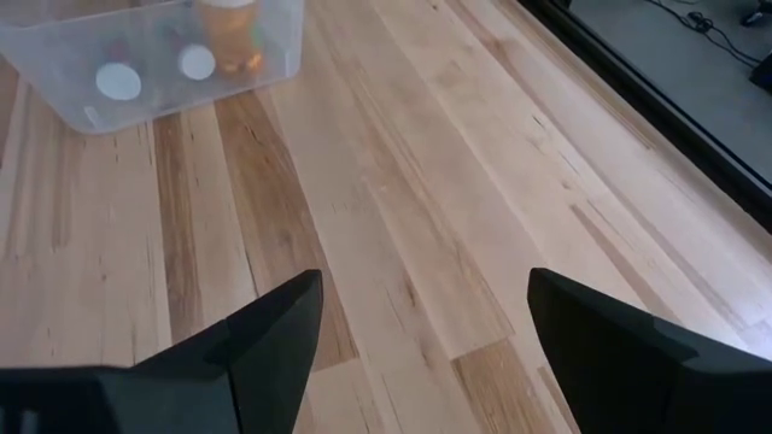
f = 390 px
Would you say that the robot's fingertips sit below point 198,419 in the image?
no

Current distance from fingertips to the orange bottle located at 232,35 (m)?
0.255 m

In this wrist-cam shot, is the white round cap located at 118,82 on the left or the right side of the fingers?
left

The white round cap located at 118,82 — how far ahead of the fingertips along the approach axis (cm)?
16.8 cm

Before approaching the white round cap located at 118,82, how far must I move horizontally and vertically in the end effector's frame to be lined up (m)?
0.189 m to the left, 0.049 m up

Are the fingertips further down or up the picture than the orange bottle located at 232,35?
down

